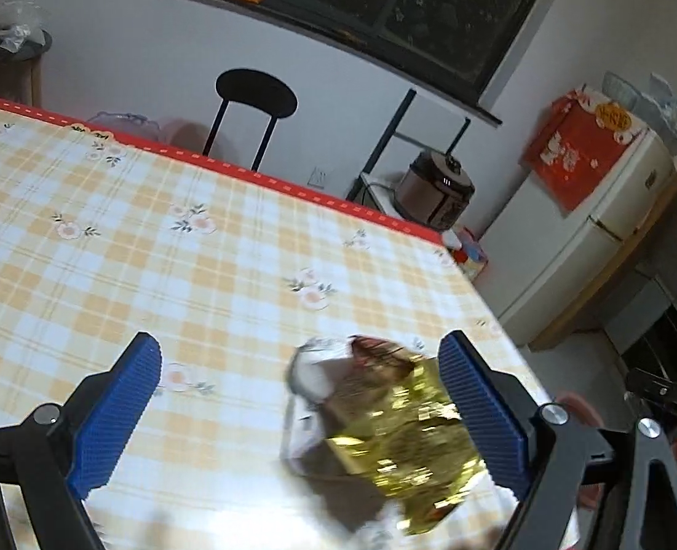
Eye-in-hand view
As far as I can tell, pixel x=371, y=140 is 1.53m from the camera.
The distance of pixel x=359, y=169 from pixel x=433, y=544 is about 1.52m.
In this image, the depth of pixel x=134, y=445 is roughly 0.25m.
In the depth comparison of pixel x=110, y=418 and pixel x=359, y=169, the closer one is pixel x=110, y=418.
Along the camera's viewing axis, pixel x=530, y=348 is 2.10m out.
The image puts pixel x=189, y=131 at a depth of 1.26m.
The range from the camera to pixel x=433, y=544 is 0.31m.
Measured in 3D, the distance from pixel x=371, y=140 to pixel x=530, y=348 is 1.57m.
